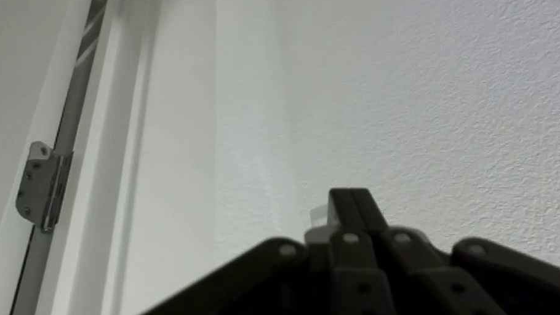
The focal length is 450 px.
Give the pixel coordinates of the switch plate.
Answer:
[319,215]

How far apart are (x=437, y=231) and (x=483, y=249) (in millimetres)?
302

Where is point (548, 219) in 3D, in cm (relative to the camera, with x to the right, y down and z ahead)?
(20.8, 4.9, 35.6)

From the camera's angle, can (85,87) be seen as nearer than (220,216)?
No

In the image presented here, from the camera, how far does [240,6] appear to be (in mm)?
644

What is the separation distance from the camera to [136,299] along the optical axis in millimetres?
311

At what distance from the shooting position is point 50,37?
54.1 cm

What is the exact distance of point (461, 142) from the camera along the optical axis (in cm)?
43.0

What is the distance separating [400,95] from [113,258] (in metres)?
0.34

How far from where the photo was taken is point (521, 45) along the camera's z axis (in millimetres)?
433

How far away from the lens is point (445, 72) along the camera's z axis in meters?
0.48

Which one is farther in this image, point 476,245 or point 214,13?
point 214,13

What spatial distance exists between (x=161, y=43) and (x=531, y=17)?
359mm

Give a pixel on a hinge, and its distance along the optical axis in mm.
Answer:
(45, 187), 443 mm

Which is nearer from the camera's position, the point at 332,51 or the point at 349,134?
the point at 349,134

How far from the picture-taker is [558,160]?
37.0 cm

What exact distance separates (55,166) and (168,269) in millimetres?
202

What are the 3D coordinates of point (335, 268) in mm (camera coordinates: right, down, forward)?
(13, 26, 106)

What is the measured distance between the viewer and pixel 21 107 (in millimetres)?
480
